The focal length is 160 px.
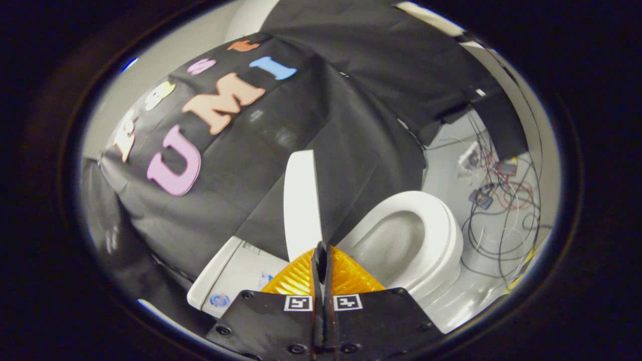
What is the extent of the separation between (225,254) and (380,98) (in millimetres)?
1138

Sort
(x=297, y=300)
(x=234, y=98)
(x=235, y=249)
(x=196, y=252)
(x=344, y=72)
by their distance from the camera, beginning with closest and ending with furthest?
(x=297, y=300), (x=235, y=249), (x=196, y=252), (x=234, y=98), (x=344, y=72)

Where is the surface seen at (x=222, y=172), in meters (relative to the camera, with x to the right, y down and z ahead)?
(-0.414, -0.069, 0.575)

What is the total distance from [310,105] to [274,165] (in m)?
0.389

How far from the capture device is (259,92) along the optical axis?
0.604 meters

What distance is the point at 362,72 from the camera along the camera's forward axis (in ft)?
2.395

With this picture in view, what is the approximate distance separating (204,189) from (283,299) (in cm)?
68.3

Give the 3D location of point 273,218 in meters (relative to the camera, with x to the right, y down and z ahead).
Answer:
(-0.208, 0.147, 0.632)

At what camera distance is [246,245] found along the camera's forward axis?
399 mm

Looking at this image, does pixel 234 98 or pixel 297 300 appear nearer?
pixel 297 300

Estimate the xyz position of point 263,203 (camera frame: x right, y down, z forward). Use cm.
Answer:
(-24.6, 7.4, 62.4)

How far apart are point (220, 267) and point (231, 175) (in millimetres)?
445

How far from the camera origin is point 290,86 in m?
0.666

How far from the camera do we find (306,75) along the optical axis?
69.8 centimetres

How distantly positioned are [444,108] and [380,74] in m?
0.419

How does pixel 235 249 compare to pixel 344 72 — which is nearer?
pixel 235 249

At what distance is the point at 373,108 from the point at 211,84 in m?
0.916

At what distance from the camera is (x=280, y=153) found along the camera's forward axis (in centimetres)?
65.8

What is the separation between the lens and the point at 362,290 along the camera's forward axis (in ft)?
0.245

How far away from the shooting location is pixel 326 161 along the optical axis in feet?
2.391

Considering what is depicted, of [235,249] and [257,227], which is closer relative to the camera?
[235,249]

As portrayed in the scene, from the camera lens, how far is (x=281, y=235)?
63.6 cm

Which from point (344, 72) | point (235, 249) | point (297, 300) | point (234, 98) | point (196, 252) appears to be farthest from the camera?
point (344, 72)
